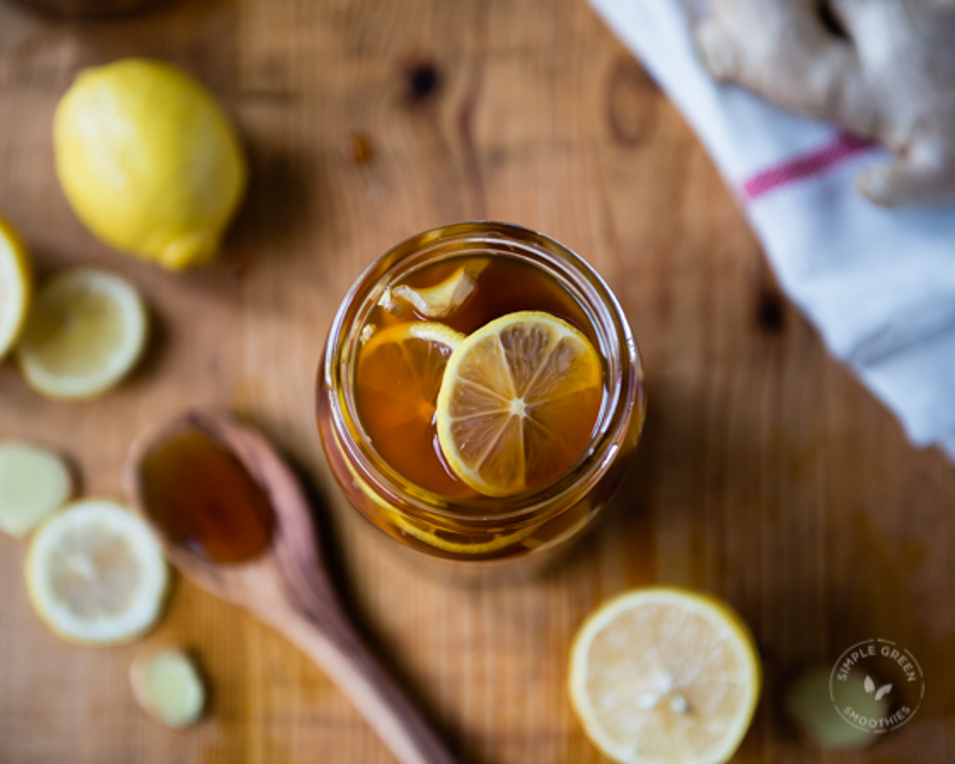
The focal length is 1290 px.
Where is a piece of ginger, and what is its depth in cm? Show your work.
Position in the image: (167, 686)
Opposite edges: (144, 654), (195, 722)
Size in the image = √((195 − 144)² + (722 − 654)²) = 85 px
True size ≈ 3.0 cm
Depth = focal length × true size / size in the image = 1290 × 3.0 / 85 = 45.5 cm
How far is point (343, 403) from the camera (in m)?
0.35
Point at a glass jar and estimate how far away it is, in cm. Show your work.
Position in the image: (485, 515)
Opposite edges: (474, 567), (488, 222)
Size in the image = √((488 − 474)² + (567 − 222)²) = 345 px
True size ≈ 9.6 cm
Depth = focal length × true size / size in the image = 1290 × 9.6 / 345 = 35.9 cm
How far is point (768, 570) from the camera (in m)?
0.45
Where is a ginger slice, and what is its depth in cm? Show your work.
Position in the image: (442, 292)
Opposite edges: (386, 307), (486, 265)
Size in the image = √((486 − 386)² + (307 − 265)²) = 108 px
True size ≈ 3.1 cm
Depth = focal length × true size / size in the image = 1290 × 3.1 / 108 = 37.0 cm
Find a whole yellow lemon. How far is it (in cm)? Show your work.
Position in the image: (149, 161)
Opposite edges: (89, 70), (212, 256)
Size in the image = √((212 − 89)² + (256 − 70)²) = 223 px
True size ≈ 7.5 cm
Depth = focal length × true size / size in the image = 1290 × 7.5 / 223 = 43.4 cm
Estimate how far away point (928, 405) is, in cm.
43.4
